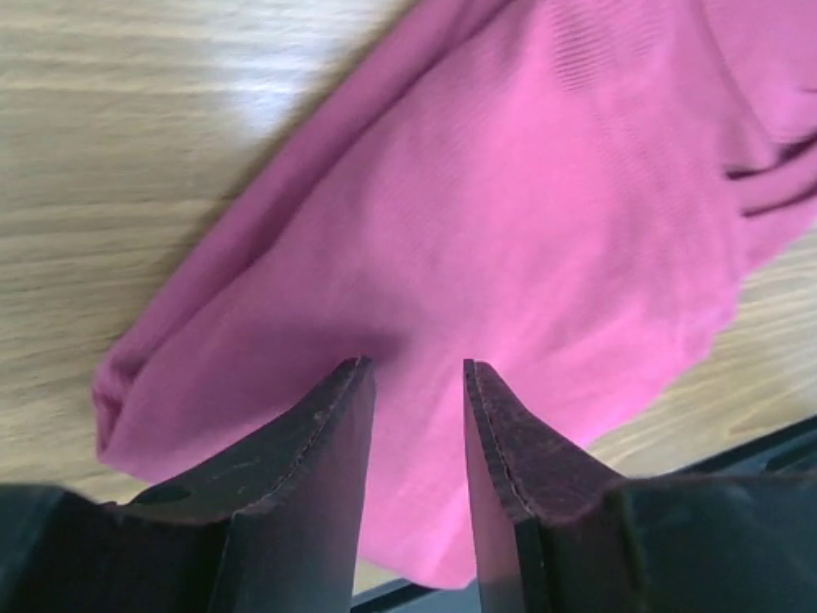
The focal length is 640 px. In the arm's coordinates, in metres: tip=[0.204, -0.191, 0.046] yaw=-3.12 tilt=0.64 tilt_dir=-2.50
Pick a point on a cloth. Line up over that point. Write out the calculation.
Cloth: pixel (767, 43)
Where the gripper would land: (383, 337)
Offset right in the picture ≈ 0.146 m
Offset up in the picture ≈ 0.056 m
Picture right, in the arm's axes = (cos(yaw), sin(yaw)) = (cos(-3.12), sin(-3.12)) = (-1.000, -0.022)
Picture up, in the arm's axes = (-sin(yaw), cos(yaw)) = (0.022, -1.000)
Move = offset right * picture right + offset up * picture up = 0.146 * (-1.000, -0.022) + 0.056 * (0.022, -1.000) = (-0.145, -0.059) m
New position = tip + move = (0.204, -0.191) + (-0.145, -0.059) = (0.059, -0.250) m
Distance to move = sqrt((-0.145)^2 + (-0.059)^2) = 0.157 m
Lined up before moving (within 0.02 m)? 0.157 >= 0.02, so no
